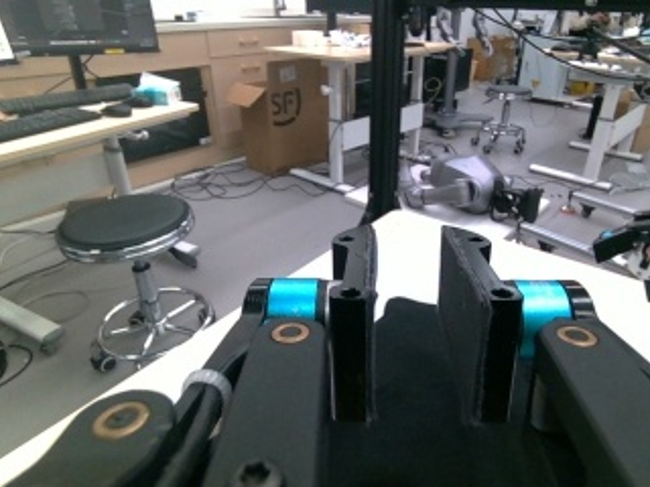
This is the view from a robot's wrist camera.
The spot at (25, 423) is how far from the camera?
About 47.7 in

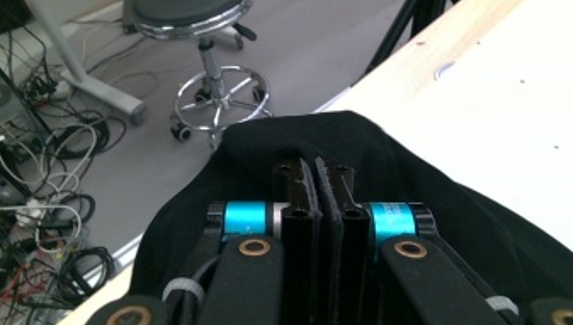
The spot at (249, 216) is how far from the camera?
About 3.4 in

